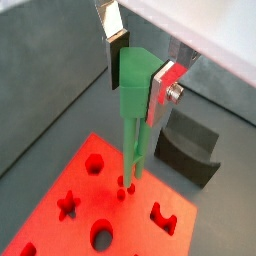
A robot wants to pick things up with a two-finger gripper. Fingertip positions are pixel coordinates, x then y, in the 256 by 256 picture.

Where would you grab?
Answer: [[182, 176], [193, 153]]

